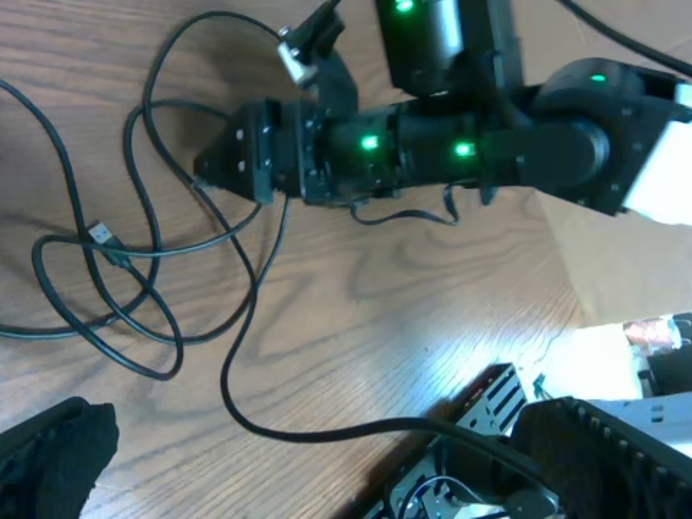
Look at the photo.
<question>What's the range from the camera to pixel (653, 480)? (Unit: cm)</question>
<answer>7.0</answer>
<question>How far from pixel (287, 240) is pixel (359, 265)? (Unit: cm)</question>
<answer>9.7</answer>
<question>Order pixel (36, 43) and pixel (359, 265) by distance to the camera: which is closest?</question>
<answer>pixel (36, 43)</answer>
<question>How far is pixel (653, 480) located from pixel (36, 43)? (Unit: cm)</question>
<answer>42.1</answer>
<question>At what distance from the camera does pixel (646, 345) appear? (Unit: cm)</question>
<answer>396.2</answer>
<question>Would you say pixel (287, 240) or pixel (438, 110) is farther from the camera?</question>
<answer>pixel (287, 240)</answer>
